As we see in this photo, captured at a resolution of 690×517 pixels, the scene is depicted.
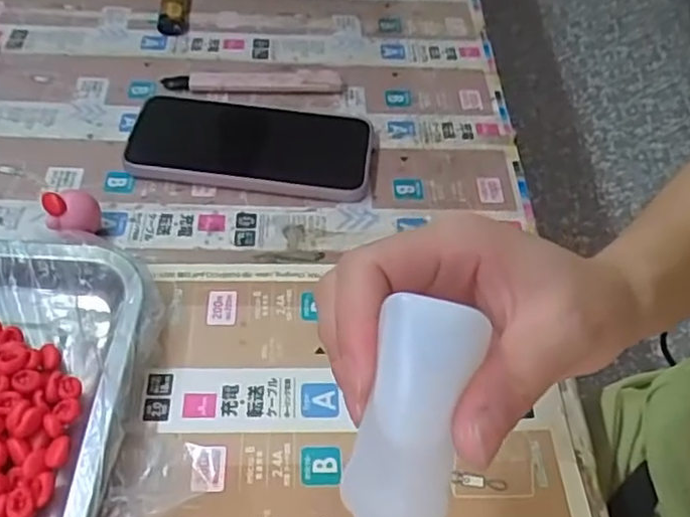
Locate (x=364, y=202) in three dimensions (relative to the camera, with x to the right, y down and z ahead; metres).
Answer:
(0.012, -0.036, 0.424)

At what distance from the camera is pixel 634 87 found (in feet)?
5.946

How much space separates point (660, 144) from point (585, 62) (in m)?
0.357

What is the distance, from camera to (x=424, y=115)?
1.592 feet

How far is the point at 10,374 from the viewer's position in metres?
0.312

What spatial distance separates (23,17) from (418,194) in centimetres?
36.6

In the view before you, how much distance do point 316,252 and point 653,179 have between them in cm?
143.2

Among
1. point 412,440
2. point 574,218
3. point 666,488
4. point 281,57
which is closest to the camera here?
point 412,440

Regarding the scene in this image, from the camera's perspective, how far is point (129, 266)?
35.4cm

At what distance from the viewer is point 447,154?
0.461 metres

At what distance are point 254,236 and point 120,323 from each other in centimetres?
10.9

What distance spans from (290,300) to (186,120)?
0.173 metres

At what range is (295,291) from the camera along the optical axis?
14.76 inches

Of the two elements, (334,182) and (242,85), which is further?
(242,85)

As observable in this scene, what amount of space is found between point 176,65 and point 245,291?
226 mm

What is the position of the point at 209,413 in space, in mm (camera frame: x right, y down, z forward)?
(-70, 81, 324)

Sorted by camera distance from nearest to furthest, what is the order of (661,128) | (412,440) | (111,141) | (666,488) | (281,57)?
(412,440)
(666,488)
(111,141)
(281,57)
(661,128)

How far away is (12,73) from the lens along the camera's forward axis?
494mm

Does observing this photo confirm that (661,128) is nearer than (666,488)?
No

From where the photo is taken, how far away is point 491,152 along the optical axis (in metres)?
0.464

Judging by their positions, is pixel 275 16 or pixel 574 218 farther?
pixel 574 218

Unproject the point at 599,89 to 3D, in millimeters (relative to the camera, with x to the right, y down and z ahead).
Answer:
(684, -452, 1790)

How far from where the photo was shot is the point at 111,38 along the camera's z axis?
528 millimetres
